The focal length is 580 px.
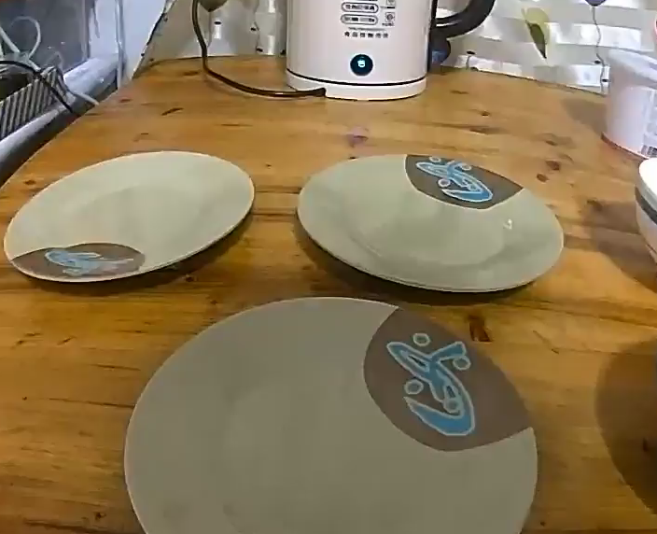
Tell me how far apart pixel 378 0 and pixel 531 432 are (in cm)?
42.4

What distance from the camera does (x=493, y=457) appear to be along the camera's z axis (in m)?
0.19

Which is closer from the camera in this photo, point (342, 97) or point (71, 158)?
point (71, 158)

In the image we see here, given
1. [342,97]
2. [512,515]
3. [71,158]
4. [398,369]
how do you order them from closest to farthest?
[512,515]
[398,369]
[71,158]
[342,97]

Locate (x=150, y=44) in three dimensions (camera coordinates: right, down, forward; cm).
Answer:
(-20.6, -27.1, 62.3)

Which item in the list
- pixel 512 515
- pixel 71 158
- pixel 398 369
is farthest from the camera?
pixel 71 158

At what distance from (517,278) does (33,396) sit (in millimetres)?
235

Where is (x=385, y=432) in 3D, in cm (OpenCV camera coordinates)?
(2.2, 6.2, 20.9)

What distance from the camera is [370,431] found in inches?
8.27

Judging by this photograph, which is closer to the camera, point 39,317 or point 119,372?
point 119,372

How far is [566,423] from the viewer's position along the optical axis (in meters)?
0.22

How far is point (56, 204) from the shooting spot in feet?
1.10

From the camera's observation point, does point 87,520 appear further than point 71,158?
No

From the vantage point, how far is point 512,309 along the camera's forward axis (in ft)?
0.92

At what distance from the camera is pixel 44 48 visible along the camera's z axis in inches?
24.86

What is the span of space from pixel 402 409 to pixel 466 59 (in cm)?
57.3

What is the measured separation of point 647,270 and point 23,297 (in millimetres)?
367

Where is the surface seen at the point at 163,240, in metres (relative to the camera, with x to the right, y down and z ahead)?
(-0.090, -0.017, 0.309)

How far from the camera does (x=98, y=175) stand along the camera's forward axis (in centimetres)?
36.3

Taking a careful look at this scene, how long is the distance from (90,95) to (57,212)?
40.0 centimetres

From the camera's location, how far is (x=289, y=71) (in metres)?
0.57

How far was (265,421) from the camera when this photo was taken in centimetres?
21.3

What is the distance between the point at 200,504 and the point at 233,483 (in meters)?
0.02
